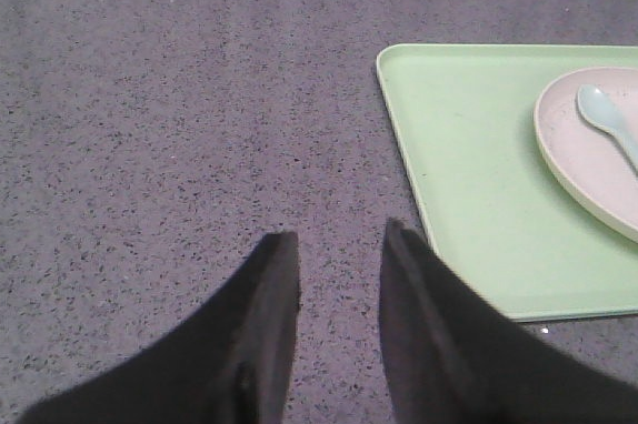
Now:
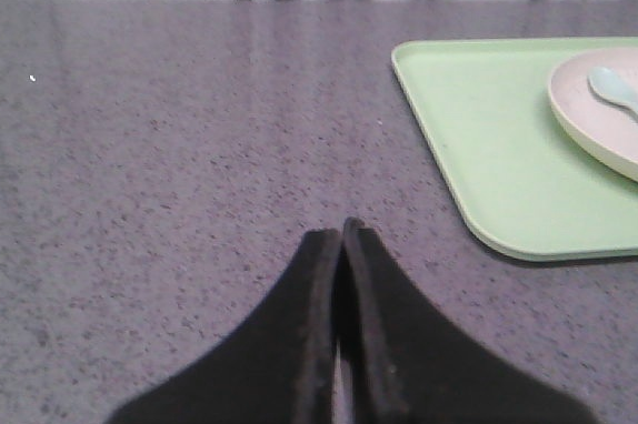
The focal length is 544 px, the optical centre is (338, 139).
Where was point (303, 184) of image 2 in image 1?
[275, 218]
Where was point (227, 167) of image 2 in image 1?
[195, 194]
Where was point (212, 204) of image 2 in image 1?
[178, 241]
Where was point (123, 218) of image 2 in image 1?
[83, 256]
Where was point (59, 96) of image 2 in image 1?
[17, 96]
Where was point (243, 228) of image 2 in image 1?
[209, 272]
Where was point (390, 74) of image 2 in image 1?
[373, 80]
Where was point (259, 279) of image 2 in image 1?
hidden
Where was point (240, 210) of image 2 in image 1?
[207, 249]
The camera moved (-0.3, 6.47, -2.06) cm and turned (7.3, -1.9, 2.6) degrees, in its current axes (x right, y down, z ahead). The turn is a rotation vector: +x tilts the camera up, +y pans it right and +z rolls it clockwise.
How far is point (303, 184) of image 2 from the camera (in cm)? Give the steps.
Match in image 1: (275, 218)
Lens distortion: small
With the camera's turn undone = (275, 218) rotated by (-7.3, 1.9, -2.6) degrees = (297, 293)
Shift in y = 293 − 184 = 109 px
Pixels from centre = 293 − 139 = 154 px
Depth = (focal length × move down − pixels from centre × move ahead) ÷ shift = (544 × 6.47 − 154 × (-2.06)) ÷ 109 = (3519.68 − (-317.24)) ÷ 109 = 3836.92 ÷ 109 = 35.2 cm
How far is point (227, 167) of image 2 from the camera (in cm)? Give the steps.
Match in image 1: (195, 194)
Lens distortion: small
With the camera's turn undone = (195, 194) rotated by (-7.3, 1.9, -2.6) degrees = (215, 271)
Shift in y = 271 − 167 = 104 px
Pixels from centre = 271 − 139 = 132 px
Depth = (focal length × move down − pixels from centre × move ahead) ÷ shift = (544 × 6.47 − 132 × (-2.06)) ÷ 104 = (3519.68 − (-271.92)) ÷ 104 = 3791.6 ÷ 104 = 36.5 cm
